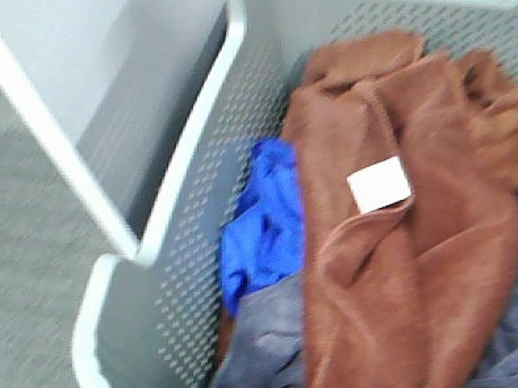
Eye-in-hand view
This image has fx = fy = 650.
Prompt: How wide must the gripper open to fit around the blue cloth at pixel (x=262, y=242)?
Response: About 0.053 metres.

